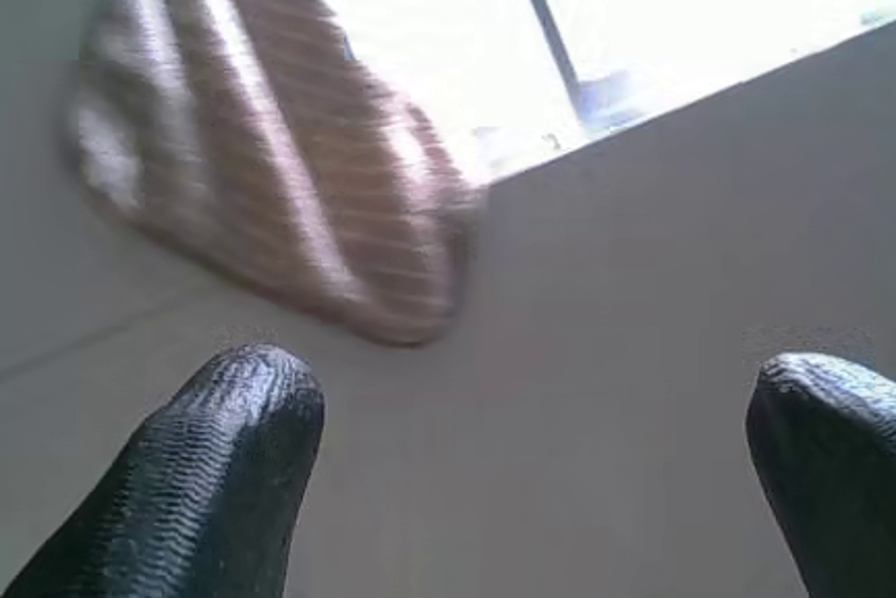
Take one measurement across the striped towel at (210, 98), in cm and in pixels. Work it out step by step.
True size ≈ 17.1 cm
Opposite edges: (97, 197), (323, 1)
Size in the image = √((323 - 97)² + (197 - 1)²) = 299 px
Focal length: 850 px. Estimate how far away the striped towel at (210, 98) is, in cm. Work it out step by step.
Depth = focal length × true size / size in the image = 850 × 17.1 / 299 = 48.6 cm
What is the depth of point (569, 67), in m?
0.544
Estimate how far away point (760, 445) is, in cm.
10.0
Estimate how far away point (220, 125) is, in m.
0.482
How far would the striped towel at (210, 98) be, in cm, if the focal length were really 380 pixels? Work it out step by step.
Depth = focal length × true size / size in the image = 380 × 17.1 / 299 = 21.7 cm
